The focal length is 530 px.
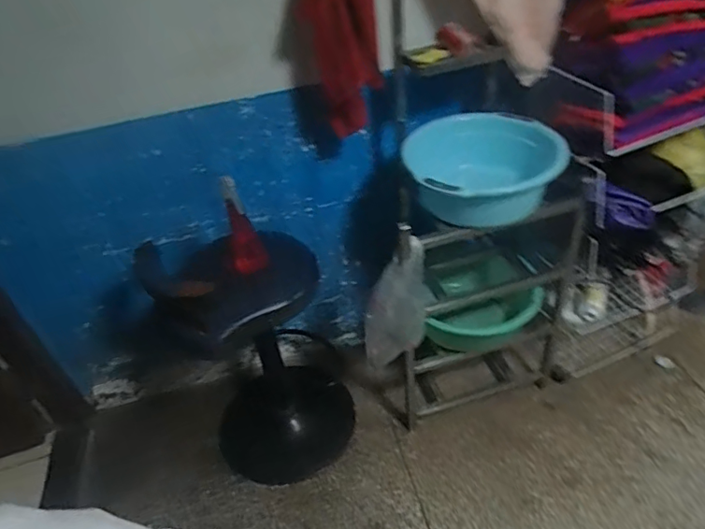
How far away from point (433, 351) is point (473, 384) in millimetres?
321

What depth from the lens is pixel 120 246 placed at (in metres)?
1.314

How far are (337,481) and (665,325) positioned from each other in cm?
112.7

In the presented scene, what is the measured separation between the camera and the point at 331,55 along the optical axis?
3.908 feet

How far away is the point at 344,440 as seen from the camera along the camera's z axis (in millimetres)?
1467

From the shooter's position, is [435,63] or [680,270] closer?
[435,63]

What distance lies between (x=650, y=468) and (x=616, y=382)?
9.12 inches

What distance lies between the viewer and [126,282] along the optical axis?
1351 millimetres

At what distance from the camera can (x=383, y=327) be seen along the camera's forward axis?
1.185 metres

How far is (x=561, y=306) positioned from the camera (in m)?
1.413

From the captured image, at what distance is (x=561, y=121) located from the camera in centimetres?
118.1

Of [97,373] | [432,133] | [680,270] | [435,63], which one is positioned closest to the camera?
[435,63]

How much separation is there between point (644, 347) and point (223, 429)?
1.255 metres

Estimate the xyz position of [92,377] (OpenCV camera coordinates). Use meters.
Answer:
(-0.766, 0.331, 1.548)

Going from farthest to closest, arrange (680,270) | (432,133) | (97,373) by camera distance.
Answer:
(97,373) → (680,270) → (432,133)

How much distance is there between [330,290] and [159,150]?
2.149 ft

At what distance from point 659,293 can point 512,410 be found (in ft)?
1.721

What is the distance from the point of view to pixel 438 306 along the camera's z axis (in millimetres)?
1220

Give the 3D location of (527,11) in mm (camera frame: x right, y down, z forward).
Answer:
(375, -541, 1126)

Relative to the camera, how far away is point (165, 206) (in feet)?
4.280

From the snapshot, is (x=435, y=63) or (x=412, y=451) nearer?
(x=435, y=63)

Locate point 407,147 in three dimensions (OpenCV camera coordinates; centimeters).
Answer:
(12.7, -27.2, 122.0)
